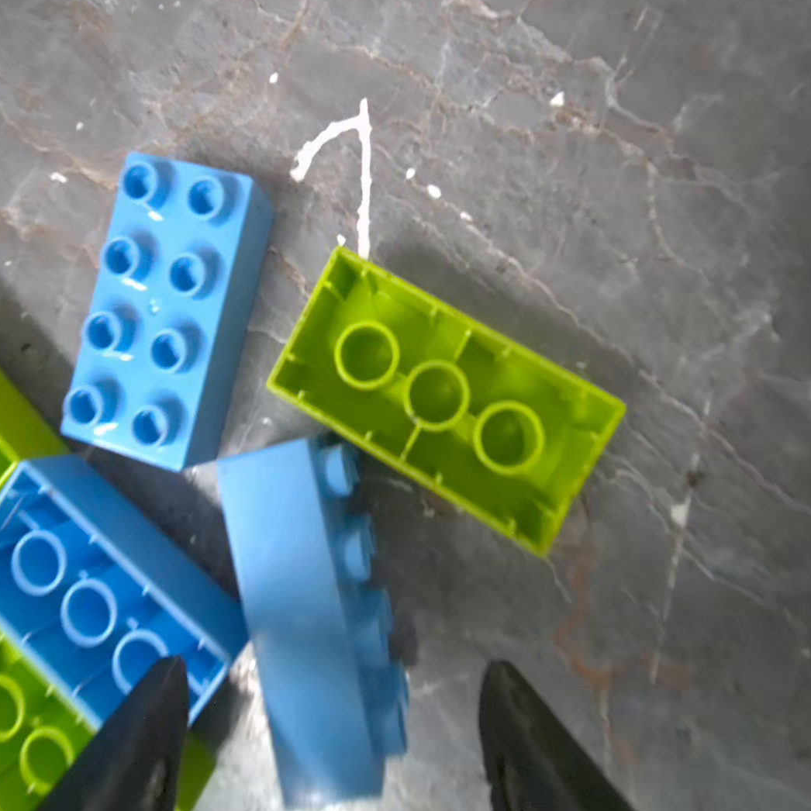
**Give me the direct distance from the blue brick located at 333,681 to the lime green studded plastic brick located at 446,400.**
5.5 centimetres

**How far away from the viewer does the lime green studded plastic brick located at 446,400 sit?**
10.8 centimetres

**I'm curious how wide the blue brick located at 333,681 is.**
2.8 centimetres

